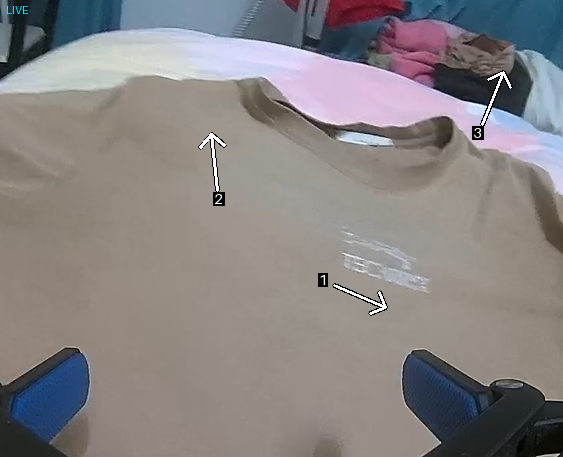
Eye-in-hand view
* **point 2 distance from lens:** 0.383 metres
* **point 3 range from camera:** 1.227 metres
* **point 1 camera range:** 0.279 metres
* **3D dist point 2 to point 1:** 0.193 metres
